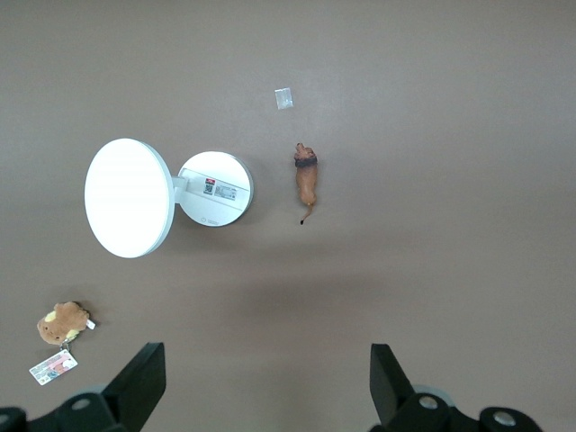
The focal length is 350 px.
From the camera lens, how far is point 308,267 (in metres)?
0.595

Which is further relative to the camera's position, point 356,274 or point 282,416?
point 282,416

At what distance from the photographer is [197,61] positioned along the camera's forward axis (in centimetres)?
54.8

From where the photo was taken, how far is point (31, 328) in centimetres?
62.9

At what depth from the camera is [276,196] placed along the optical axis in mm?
578

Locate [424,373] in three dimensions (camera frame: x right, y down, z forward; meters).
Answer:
(0.238, 0.275, 0.619)

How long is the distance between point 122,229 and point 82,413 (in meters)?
0.272

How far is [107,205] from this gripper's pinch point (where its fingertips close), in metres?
0.267

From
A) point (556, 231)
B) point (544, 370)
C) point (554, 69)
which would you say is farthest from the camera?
point (544, 370)

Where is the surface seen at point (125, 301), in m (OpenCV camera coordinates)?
(-0.293, 0.146, 0.616)

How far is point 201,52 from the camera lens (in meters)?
0.545

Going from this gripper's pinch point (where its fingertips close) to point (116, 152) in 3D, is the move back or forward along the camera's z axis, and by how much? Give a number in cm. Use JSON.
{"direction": "forward", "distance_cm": 17.4}

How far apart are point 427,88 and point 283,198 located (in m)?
0.285

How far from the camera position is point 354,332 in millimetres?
610

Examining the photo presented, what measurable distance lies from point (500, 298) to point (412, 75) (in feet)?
1.318

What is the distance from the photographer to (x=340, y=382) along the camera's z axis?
0.627m

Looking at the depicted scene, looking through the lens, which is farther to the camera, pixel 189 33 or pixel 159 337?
pixel 159 337

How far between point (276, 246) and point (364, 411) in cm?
34.9

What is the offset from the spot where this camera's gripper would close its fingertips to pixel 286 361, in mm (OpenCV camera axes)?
(3, 191, 459)

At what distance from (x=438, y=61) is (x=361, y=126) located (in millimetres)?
153

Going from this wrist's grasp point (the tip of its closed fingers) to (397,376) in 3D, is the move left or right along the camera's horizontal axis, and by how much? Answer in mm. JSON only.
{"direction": "right", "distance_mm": 47}

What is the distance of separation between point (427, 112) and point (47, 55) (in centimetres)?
61.2

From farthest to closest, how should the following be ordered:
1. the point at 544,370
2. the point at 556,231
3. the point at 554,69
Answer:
1. the point at 544,370
2. the point at 556,231
3. the point at 554,69

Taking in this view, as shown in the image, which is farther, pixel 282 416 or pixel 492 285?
pixel 282 416

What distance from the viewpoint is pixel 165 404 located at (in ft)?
2.118

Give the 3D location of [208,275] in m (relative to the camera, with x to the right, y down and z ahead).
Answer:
(-0.143, 0.097, 0.603)

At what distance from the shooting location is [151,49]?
547 millimetres
